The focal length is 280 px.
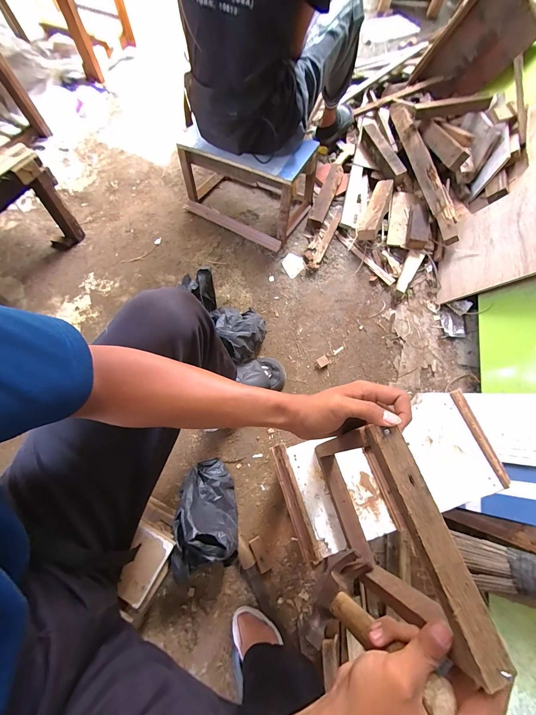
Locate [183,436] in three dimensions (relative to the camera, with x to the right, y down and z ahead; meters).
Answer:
(-0.244, 0.226, 0.793)

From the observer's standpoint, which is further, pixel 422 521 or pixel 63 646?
pixel 63 646

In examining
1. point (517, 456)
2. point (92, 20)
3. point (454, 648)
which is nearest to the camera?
point (454, 648)

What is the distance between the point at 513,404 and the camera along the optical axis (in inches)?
27.79

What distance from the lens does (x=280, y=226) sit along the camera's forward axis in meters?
1.030

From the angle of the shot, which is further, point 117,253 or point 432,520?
point 117,253

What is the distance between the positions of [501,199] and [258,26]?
888 millimetres

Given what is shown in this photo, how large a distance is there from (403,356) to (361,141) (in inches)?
39.87

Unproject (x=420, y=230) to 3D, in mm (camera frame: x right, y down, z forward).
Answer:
(560, -469, 1016)

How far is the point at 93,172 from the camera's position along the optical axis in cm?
115.4

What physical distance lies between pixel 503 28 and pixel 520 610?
183.6 centimetres

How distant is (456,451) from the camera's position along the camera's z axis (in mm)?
491

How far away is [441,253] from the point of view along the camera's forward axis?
40.64 inches

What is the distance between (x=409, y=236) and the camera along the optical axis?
1.003m

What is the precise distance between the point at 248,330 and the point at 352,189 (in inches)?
34.00

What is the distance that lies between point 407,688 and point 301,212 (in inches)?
49.04

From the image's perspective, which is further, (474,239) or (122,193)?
(122,193)

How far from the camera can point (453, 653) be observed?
0.768 feet

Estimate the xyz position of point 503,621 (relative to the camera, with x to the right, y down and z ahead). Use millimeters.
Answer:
(501, 559, 586)

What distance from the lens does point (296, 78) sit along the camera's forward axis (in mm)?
786

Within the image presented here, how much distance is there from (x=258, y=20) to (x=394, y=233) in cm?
73.4

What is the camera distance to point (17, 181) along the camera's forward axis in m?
0.737

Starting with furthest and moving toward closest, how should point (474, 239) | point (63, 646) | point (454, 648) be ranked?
point (474, 239) → point (63, 646) → point (454, 648)
